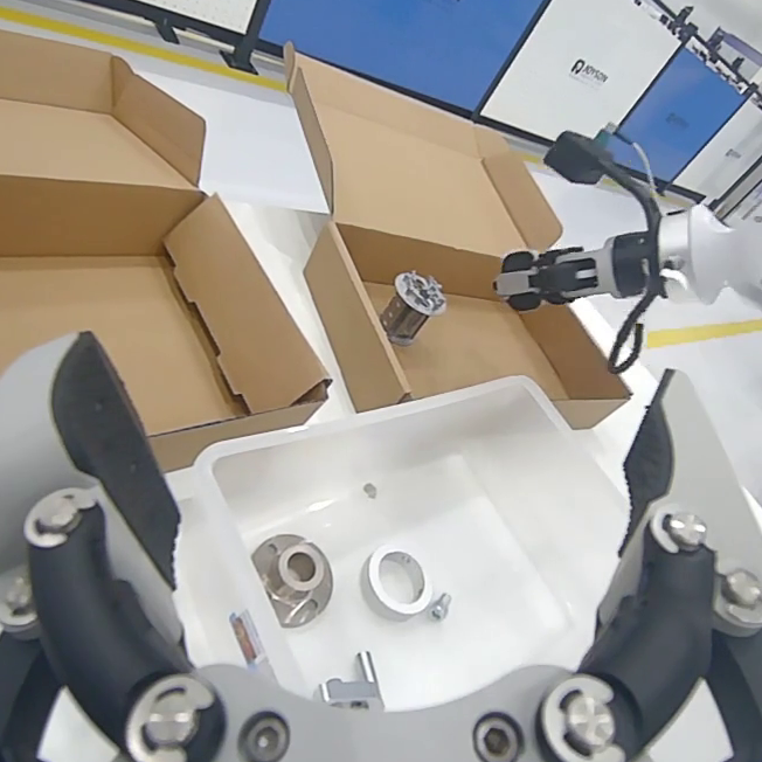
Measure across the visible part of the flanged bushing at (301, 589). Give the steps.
True size: about 5.5 cm
Opposite edges: (278, 536), (315, 618)
Size in pixels = sqrt((315 - 278)^2 + (618 - 536)^2) = 90 px
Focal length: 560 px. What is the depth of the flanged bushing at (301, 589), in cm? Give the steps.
Distance from the camera = focal length * true size / size in pixels = 560 * 5.5 / 90 = 34.2 cm
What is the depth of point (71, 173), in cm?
44.6
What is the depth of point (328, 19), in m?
1.821
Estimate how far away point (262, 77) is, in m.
1.984
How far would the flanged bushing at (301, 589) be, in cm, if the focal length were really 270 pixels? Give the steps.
Distance from the camera = focal length * true size / size in pixels = 270 * 5.5 / 90 = 16.5 cm
